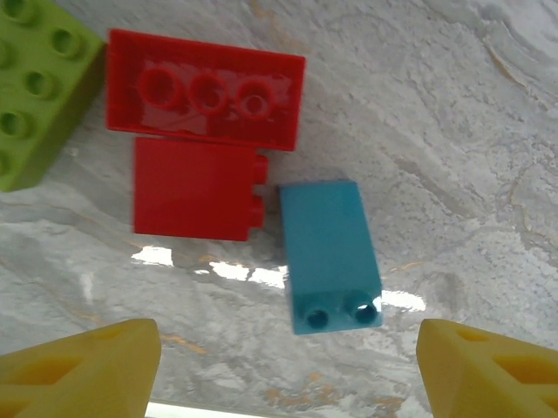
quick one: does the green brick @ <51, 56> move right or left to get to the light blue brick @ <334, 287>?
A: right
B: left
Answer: A
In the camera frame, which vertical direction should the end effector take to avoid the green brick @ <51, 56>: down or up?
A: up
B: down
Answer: B
